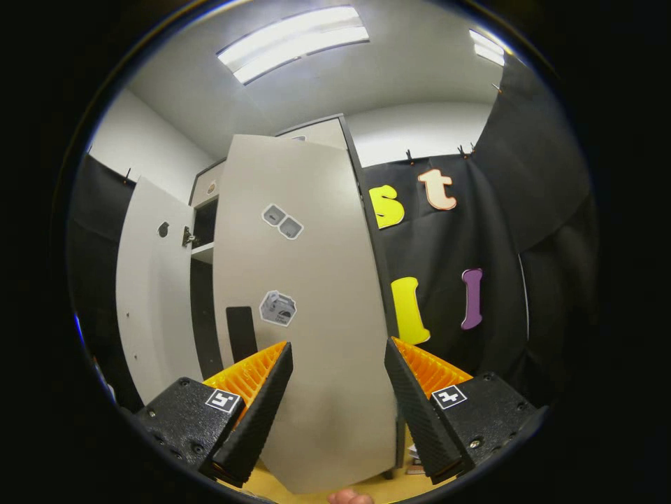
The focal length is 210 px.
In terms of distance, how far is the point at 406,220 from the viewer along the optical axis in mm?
873

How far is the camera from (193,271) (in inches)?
20.41

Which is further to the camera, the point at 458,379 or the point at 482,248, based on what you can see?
the point at 482,248

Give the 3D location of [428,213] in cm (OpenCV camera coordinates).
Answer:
(40.7, -20.1, 85.5)

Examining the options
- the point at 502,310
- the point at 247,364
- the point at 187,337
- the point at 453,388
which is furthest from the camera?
the point at 502,310

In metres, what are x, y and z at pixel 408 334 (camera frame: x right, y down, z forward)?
(0.295, 0.368, 0.747)

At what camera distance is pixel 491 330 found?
0.663 metres

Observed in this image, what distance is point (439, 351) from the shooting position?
0.699 meters

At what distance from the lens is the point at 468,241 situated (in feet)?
2.574

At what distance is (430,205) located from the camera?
861mm

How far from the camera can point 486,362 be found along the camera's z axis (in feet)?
2.046

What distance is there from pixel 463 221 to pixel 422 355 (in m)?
0.901

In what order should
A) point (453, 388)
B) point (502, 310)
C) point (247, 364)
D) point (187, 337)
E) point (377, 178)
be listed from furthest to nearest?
point (377, 178) → point (502, 310) → point (187, 337) → point (247, 364) → point (453, 388)

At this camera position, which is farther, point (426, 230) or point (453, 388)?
point (426, 230)

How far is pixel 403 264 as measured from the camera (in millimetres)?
832

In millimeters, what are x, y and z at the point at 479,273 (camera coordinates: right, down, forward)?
(619, 88, 744)

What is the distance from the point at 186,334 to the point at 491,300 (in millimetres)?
1124

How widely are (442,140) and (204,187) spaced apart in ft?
4.180

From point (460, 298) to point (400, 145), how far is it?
0.953 meters

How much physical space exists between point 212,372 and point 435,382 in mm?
638

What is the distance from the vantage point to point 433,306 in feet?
2.482

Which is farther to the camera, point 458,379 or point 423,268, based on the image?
point 423,268

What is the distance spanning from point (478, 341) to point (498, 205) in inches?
28.92
